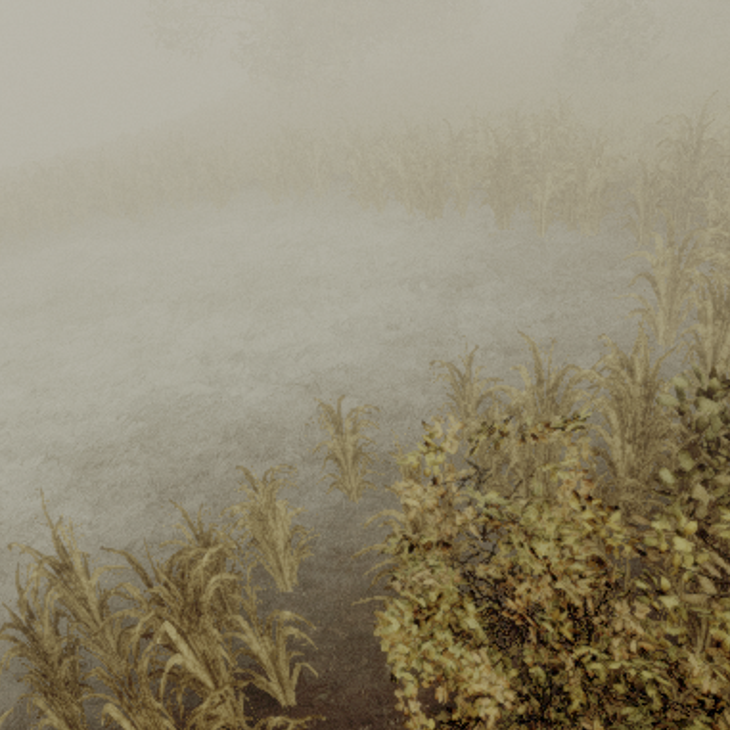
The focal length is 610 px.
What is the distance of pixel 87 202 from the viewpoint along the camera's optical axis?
2033 centimetres

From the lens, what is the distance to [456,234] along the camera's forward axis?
45.0 feet

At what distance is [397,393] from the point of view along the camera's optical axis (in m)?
9.06

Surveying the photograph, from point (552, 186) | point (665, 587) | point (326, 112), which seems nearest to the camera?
point (665, 587)

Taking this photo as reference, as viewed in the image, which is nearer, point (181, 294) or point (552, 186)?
point (552, 186)

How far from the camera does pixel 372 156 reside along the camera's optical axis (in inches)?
594

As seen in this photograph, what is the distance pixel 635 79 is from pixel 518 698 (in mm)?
22669

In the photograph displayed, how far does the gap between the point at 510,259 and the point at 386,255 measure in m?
2.58

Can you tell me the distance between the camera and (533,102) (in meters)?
21.6

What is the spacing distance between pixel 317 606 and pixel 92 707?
2.28 m

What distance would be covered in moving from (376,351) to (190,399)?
10.3 ft

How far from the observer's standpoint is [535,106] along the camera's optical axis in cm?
2021

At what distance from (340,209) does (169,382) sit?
8.06 meters

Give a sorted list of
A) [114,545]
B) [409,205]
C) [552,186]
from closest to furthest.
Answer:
[114,545], [552,186], [409,205]

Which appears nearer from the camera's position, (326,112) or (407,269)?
(407,269)

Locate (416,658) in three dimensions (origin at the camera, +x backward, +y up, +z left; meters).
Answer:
(-2.78, -1.28, -0.21)

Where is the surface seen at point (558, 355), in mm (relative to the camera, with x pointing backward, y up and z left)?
(-9362, 154, -2717)

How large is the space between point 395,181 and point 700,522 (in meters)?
12.4

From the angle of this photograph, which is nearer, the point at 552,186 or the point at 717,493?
the point at 717,493

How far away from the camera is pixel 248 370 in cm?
1018

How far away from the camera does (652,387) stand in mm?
5936

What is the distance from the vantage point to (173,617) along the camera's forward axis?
4.61 m
